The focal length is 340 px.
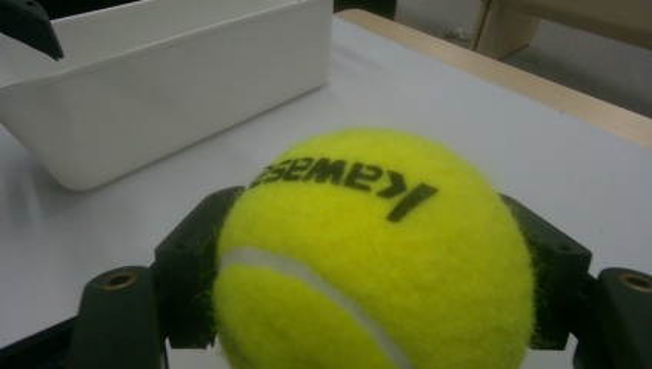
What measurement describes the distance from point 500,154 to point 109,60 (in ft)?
1.000

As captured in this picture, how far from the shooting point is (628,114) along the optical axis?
1.186 ft

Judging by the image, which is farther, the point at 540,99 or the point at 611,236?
the point at 540,99

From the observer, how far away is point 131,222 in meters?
0.241

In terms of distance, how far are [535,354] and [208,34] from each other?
29.4cm

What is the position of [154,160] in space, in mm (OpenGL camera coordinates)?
(-143, 20, -279)

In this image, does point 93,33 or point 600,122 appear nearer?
point 93,33

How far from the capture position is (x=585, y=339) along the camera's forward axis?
0.064m

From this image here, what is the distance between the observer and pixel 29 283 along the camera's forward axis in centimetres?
20.9

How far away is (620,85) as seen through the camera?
159.9 centimetres

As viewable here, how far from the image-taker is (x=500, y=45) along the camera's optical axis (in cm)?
169.1

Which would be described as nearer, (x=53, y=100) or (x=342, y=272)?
(x=342, y=272)

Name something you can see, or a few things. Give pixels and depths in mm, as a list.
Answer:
- tennis ball (372,254): 44 mm
- white bin (154,93): 245 mm

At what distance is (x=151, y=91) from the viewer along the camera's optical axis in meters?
0.243

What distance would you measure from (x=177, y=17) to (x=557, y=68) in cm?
198.8

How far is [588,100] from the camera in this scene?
38.4 cm

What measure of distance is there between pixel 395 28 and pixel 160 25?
1.198ft

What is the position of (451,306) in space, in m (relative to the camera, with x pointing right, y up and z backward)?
(0.016, -0.016, -0.044)
